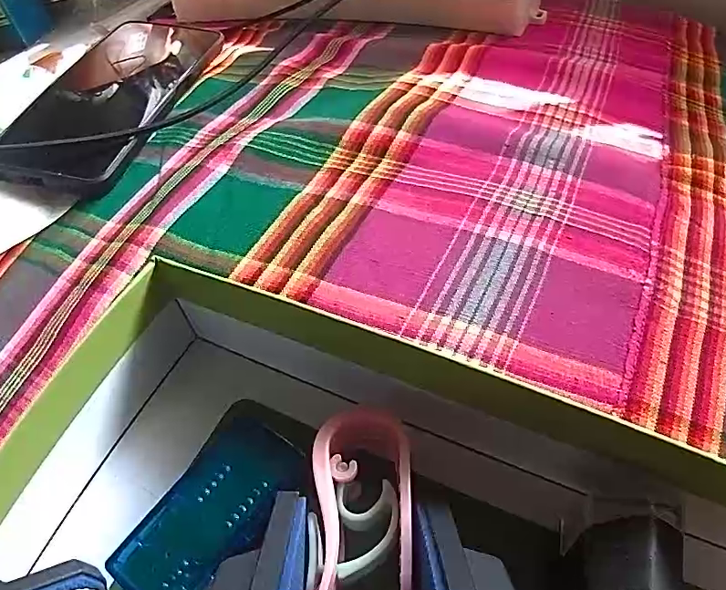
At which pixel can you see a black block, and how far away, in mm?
[632,570], 90 mm

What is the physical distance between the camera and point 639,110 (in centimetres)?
23.4

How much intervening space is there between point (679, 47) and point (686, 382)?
0.826ft

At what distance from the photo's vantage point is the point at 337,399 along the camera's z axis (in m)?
0.145

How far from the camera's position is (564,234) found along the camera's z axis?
183mm

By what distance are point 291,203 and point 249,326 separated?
0.243ft

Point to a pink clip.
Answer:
(325,518)

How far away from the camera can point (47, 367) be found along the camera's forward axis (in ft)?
0.565

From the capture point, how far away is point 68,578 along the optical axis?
0.099m

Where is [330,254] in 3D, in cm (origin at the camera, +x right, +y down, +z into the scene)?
(-1.1, -1.3, 18.6)

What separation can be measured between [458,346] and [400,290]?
2.7cm

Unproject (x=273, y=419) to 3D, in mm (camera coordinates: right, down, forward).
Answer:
(-24, 33, 146)

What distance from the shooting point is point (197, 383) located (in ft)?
0.517

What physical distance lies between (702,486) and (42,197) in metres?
0.271

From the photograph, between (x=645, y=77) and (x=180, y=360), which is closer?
(x=180, y=360)

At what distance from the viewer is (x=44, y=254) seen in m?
0.213

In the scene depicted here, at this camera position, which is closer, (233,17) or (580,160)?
(580,160)

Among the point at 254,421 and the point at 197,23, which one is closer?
the point at 254,421

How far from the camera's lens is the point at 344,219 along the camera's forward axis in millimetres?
197
